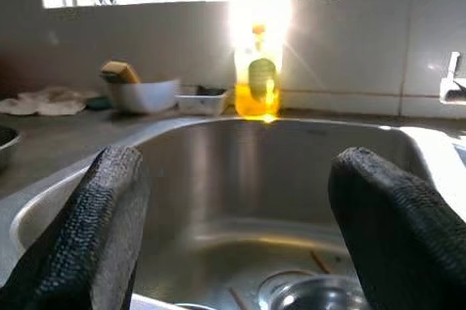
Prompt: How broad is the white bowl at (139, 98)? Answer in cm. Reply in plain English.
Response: The physical width of the white bowl at (139, 98) comes out to 5.1 cm.

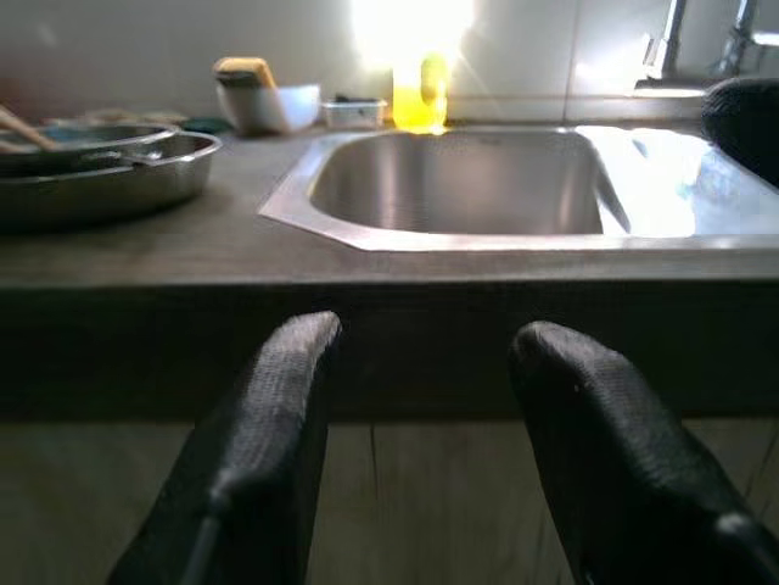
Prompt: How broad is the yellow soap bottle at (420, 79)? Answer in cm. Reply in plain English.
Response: The physical width of the yellow soap bottle at (420, 79) comes out to 6.9 cm.

